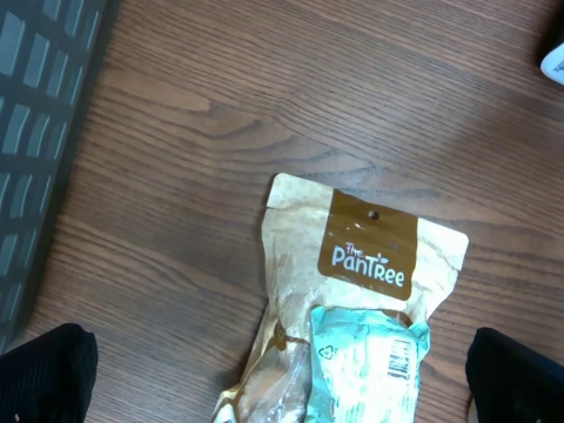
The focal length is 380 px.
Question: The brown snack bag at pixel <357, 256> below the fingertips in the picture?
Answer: no

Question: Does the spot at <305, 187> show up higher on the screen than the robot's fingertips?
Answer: yes

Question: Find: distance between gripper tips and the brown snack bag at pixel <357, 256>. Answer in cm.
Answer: 17.3

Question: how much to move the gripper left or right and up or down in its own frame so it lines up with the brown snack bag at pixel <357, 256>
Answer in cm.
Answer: right: 5.7, then down: 6.8

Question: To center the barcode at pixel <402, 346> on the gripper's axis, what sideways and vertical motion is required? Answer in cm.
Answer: right: 8.1, then down: 10.8

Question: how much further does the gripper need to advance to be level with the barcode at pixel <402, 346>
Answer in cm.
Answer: 10.7

